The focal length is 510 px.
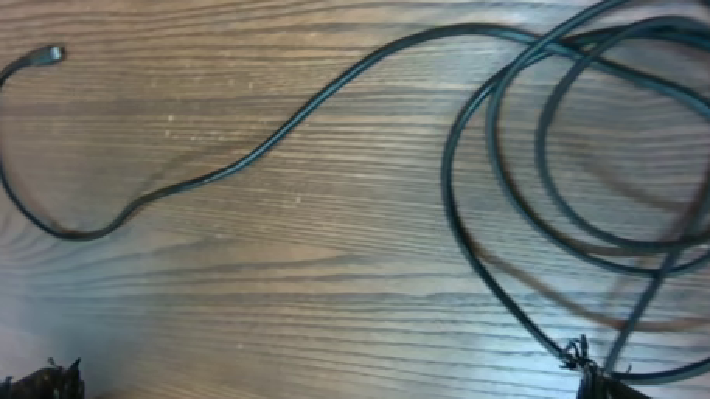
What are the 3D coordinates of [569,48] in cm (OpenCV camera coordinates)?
(8.8, -6.2, 21.1)

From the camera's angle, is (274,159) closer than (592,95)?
No

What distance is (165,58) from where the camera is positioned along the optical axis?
11.73 inches

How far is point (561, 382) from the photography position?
10.31 inches

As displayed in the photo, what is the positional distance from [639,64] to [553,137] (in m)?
0.04

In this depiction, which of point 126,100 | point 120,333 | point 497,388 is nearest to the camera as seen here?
point 497,388

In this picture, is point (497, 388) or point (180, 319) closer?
point (497, 388)

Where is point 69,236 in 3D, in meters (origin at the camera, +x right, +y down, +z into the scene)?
(-0.224, 0.029, 0.383)

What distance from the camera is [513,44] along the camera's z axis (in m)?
0.22

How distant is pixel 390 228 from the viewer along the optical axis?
10.76 inches

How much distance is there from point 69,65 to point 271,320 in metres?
0.22

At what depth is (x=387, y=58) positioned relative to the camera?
0.25 metres

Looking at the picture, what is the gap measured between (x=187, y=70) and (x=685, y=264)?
0.883 ft

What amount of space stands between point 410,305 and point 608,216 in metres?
0.11

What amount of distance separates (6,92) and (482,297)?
0.37 metres

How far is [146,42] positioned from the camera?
29.9 cm

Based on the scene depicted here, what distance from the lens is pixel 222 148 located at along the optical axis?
0.30 metres

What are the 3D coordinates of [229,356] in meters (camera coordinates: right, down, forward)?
(-0.091, 0.113, 0.356)

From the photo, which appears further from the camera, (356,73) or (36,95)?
(36,95)

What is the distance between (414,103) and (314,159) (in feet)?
0.21

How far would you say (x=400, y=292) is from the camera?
11.15 inches

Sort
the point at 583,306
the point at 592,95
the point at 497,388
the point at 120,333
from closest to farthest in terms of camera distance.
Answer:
the point at 592,95 < the point at 583,306 < the point at 497,388 < the point at 120,333

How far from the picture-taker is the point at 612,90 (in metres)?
0.21
